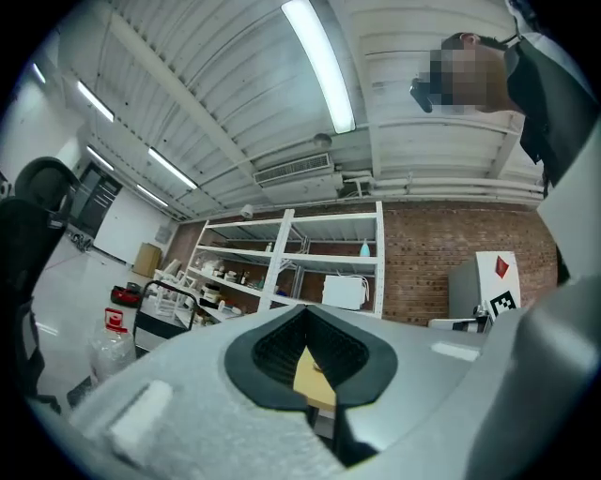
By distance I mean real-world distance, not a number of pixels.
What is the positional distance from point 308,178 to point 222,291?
2.401 m

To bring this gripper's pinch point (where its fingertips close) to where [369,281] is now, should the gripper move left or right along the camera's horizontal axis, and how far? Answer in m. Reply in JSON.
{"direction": "right", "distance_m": 0.766}

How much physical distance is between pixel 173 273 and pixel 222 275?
9.831ft

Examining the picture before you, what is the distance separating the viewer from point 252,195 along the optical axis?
2951mm

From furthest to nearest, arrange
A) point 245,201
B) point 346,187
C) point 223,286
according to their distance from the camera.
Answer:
point 245,201 → point 223,286 → point 346,187

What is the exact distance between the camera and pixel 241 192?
2.904 metres

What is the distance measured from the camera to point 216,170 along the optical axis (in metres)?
2.351

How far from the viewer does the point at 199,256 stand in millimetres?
2282

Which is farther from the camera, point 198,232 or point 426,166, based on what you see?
point 198,232

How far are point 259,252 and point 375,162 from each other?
1732 mm

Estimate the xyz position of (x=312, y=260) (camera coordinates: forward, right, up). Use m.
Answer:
(1.226, 0.091, -0.223)

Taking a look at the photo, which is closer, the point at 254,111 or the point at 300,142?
the point at 254,111

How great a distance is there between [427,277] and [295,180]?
2.095 metres

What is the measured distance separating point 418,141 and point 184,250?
5.858 meters

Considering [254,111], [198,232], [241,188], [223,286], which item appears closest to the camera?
[254,111]

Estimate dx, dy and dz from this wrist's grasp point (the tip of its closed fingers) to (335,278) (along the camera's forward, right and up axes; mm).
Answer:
(976, 262, -300)

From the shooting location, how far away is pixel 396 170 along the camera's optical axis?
5.464ft

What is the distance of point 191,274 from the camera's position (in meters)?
2.904

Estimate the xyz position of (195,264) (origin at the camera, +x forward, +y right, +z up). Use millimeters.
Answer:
(2153, -1886, -537)

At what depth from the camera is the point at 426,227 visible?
145.6 centimetres

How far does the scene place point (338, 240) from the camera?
1.812 metres

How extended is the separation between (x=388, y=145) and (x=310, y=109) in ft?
3.320

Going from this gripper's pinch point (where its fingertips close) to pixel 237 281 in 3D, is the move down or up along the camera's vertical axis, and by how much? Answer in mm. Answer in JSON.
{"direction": "down", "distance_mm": 505}

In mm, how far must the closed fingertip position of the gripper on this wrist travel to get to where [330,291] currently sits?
1047

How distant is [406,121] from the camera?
3.310 feet

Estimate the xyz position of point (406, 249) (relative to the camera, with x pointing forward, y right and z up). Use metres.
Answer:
(1.471, 1.249, -0.181)
